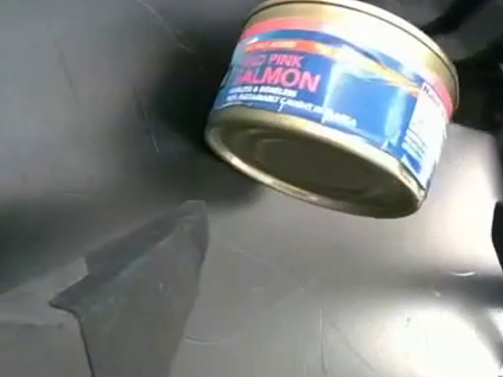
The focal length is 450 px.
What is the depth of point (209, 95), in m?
0.18
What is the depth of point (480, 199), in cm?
40.3
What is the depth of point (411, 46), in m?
0.14
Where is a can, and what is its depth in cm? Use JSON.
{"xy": [333, 106], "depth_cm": 12.9}
